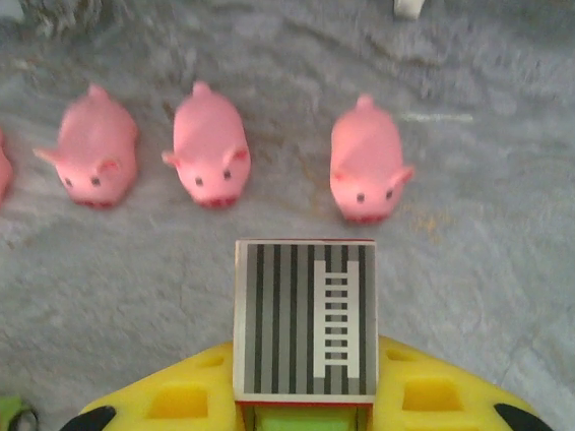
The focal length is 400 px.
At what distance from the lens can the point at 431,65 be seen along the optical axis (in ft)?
0.62

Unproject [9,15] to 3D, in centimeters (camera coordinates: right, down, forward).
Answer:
(-14.4, -10.4, 20.7)

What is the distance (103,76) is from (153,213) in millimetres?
77

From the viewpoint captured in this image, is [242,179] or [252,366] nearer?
[252,366]

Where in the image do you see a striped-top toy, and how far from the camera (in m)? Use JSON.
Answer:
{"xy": [305, 319], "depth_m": 0.068}

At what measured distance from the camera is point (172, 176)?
0.600 ft

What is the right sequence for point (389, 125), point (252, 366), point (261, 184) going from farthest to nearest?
point (261, 184)
point (389, 125)
point (252, 366)

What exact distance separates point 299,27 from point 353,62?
0.108 ft

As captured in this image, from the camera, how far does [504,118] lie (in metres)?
0.18

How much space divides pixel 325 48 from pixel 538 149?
111 mm

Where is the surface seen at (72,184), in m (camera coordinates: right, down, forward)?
(-0.087, -0.013, 0.162)

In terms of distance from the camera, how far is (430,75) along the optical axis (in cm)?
18.8

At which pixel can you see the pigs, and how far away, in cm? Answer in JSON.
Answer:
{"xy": [209, 148], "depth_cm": 15.7}

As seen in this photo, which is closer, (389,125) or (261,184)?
(389,125)

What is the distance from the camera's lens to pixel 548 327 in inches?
6.27

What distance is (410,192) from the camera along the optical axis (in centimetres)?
17.5

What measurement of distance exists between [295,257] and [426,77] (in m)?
0.15

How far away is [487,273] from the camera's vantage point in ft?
0.54

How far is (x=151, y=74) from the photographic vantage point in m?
0.20
